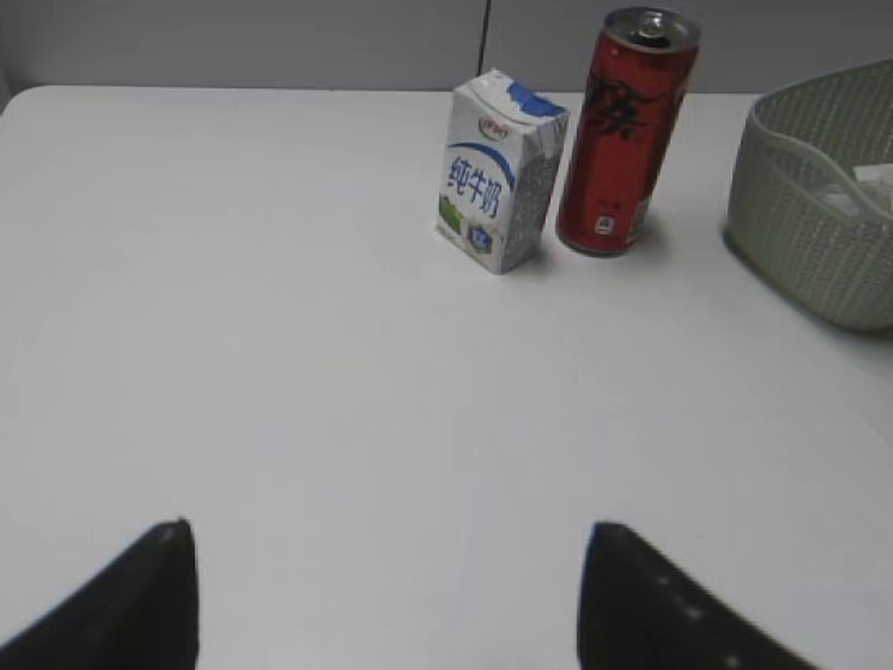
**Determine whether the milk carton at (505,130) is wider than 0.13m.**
Nope

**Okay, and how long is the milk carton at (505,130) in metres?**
Roughly 0.108m

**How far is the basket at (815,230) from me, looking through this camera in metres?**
Roughly 0.458m

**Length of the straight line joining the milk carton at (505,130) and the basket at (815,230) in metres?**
Roughly 0.185m

